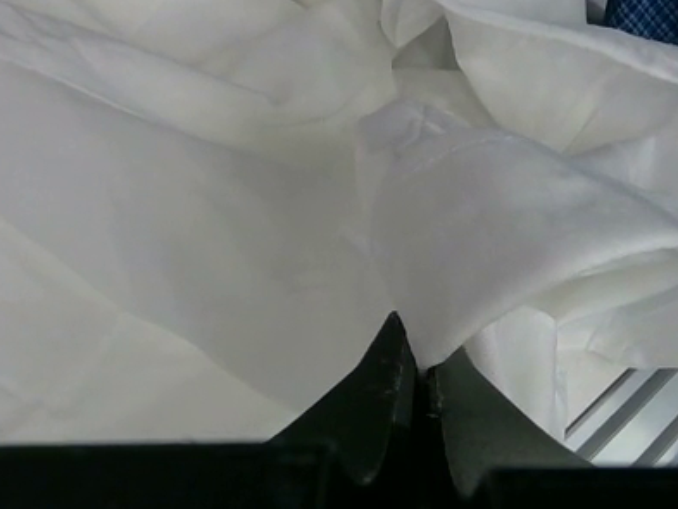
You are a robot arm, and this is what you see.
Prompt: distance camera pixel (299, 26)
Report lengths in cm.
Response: That's 30.7 cm.

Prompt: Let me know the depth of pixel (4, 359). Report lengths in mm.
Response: Roughly 224 mm from the viewpoint.

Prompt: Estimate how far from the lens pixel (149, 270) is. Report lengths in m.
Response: 0.273 m or so.

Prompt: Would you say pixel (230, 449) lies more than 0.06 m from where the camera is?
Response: No

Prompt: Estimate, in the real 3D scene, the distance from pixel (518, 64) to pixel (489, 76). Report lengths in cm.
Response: The distance is about 1.3 cm.

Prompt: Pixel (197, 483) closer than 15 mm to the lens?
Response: No

